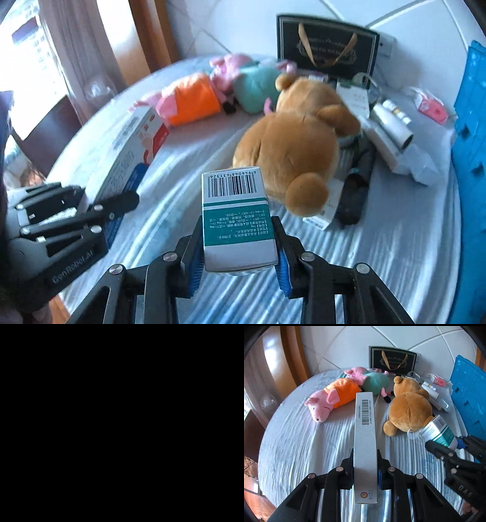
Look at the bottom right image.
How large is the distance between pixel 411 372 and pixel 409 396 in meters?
0.344

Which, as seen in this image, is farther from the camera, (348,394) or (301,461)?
(348,394)

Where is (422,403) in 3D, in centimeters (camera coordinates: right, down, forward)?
(13.4, -5.8, 18.1)

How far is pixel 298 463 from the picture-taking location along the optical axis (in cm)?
20.3

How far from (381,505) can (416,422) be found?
20.0cm

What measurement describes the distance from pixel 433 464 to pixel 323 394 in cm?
39.0

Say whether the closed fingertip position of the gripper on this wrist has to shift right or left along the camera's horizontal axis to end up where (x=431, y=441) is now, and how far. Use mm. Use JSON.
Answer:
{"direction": "right", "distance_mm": 97}

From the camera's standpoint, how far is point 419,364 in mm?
472

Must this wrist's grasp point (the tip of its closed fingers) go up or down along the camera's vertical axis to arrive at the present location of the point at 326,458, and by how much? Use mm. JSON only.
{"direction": "down", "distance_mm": 43}

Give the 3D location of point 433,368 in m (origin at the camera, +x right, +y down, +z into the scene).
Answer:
(0.529, -0.457, 0.451)

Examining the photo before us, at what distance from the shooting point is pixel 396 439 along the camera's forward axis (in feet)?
0.786

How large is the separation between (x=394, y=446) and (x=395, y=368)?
17.67 inches

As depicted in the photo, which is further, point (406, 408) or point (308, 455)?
point (308, 455)

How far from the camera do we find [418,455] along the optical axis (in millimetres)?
209

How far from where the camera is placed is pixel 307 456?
216 millimetres

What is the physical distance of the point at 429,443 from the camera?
10.8cm

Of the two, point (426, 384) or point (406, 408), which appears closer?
point (406, 408)

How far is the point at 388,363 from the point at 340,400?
0.348 m

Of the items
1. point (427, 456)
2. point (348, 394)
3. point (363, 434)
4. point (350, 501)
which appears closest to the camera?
point (363, 434)

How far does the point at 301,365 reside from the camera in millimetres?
458

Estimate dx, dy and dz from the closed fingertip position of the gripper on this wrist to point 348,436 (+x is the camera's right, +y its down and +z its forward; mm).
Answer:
(-43, -12, 121)

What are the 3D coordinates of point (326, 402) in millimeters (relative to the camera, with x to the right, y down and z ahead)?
(-116, -79, 262)

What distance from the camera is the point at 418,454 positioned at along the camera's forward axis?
0.210 metres

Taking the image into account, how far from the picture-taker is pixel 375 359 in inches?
15.94

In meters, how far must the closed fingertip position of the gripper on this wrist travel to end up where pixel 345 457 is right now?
0.105

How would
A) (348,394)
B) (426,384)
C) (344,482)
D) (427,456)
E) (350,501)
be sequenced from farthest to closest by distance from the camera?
(426,384)
(348,394)
(427,456)
(350,501)
(344,482)

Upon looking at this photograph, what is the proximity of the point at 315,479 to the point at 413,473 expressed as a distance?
21.1 cm
